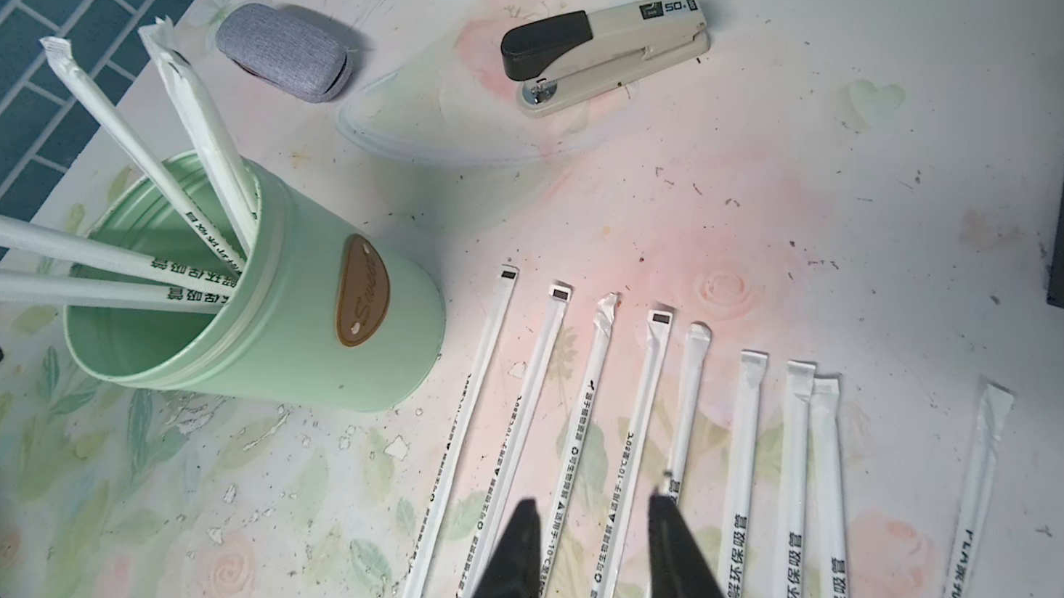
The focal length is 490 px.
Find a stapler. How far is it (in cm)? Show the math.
Pixel: (571, 56)
Edges: (509, 78), (701, 9)
Apparent size = √((701 - 509)² + (78 - 9)²) = 204 px
True size ≈ 14.6 cm
Distance from the camera = focal length × true size / apparent size = 490 × 14.6 / 204 = 35.1 cm
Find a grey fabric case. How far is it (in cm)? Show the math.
Pixel: (291, 53)
Edges: (269, 81), (300, 19)
Apparent size = √((300 - 269)² + (81 - 19)²) = 69 px
True size ≈ 6.2 cm
Distance from the camera = focal length × true size / apparent size = 490 × 6.2 / 69 = 44.0 cm
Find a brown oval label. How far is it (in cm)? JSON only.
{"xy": [364, 292], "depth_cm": 27.0}
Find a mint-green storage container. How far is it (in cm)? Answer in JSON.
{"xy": [325, 332], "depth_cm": 24.9}
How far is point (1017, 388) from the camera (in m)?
0.258
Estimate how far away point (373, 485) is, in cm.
32.3
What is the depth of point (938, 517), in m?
0.247
